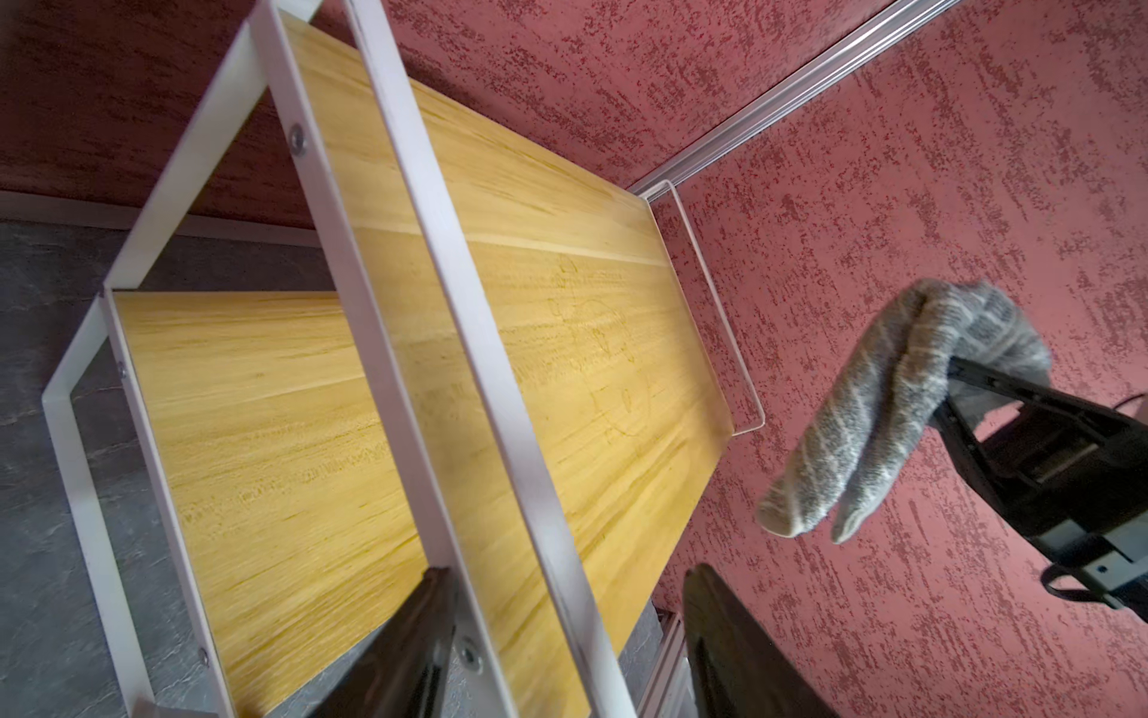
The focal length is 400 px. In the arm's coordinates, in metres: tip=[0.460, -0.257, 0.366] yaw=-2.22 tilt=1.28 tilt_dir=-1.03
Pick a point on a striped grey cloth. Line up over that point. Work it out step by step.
Striped grey cloth: pixel (946, 320)
Going straight down, the gripper lands at: (515, 592)
Error right in the picture ≈ 0.167 m
Error up in the picture ≈ 0.123 m
Picture right, in the arm's axes = (cos(yaw), sin(yaw)) = (cos(-2.22), sin(-2.22)) = (-0.605, -0.797)
Picture up, in the arm's axes = (-sin(yaw), cos(yaw)) = (0.797, -0.605)
Move = error right × picture right + error up × picture up = 0.167 × (-0.605, -0.797) + 0.123 × (0.797, -0.605) = (-0.003, -0.208) m
New position = tip + move = (0.460, -0.257) + (-0.003, -0.208) = (0.457, -0.465) m
Length of the move = √((-0.003)² + (-0.208)²) = 0.208 m
Lined up already (within 0.02 m)? 0.208 ≥ 0.02, so no
